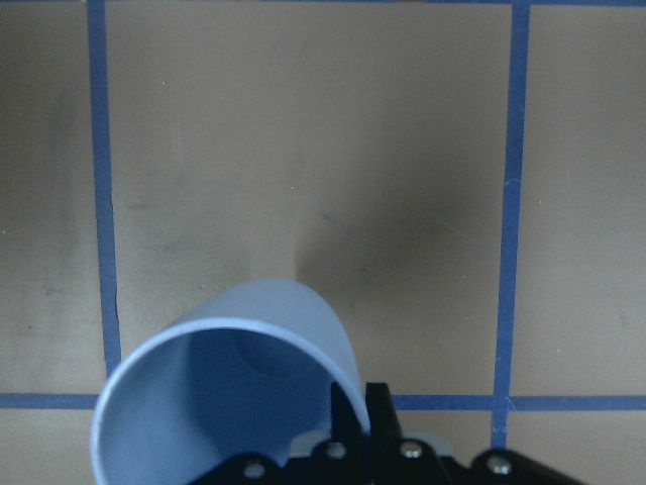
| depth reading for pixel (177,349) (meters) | 0.180 |
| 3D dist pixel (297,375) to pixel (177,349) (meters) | 0.077 |
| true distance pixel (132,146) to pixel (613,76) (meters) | 0.274 |
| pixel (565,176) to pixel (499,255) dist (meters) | 0.059 |
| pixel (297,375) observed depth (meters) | 0.238 |
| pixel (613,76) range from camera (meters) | 0.263 |
